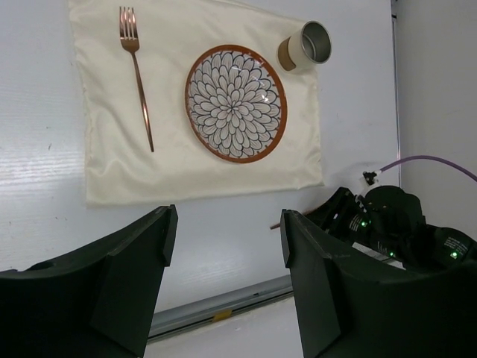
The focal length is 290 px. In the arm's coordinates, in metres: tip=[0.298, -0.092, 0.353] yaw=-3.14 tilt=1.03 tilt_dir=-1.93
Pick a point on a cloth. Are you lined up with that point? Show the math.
Cloth: at (177, 30)
Going straight down, the gripper lands at: (121, 200)
Gap right in the picture ≈ 0.076 m
Gap up in the picture ≈ 0.280 m
Picture right, in the arm's axes = (cos(yaw), sin(yaw)) = (cos(-3.14), sin(-3.14)) = (-1.000, -0.002)
Picture up, in the arm's axes = (-sin(yaw), cos(yaw)) = (0.002, -1.000)
Move = gap right × picture right + gap up × picture up = 0.076 × (-1.000, -0.002) + 0.280 × (0.002, -1.000) = (-0.075, -0.280) m
New position = tip + move = (0.298, -0.092) + (-0.075, -0.280) = (0.223, -0.372) m
Length of the move = √((-0.075)² + (-0.280)²) = 0.290 m
Lined up (within 0.02 m)? 0.290 ≥ 0.02, so no
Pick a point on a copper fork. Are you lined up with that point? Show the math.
Copper fork: at (128, 29)
Going straight down, the gripper lands at: (121, 200)
Gap right in the picture ≈ 0.000 m
Gap up in the picture ≈ 0.259 m
Picture right, in the arm's axes = (cos(yaw), sin(yaw)) = (cos(-3.14), sin(-3.14)) = (-1.000, -0.002)
Picture up, in the arm's axes = (-sin(yaw), cos(yaw)) = (0.002, -1.000)
Move = gap right × picture right + gap up × picture up = 0.000 × (-1.000, -0.002) + 0.259 × (0.002, -1.000) = (0.001, -0.259) m
New position = tip + move = (0.298, -0.092) + (0.001, -0.259) = (0.299, -0.351) m
Length of the move = √(0.001² + (-0.259)²) = 0.259 m
Lined up (within 0.02 m)? 0.259 ≥ 0.02, so no
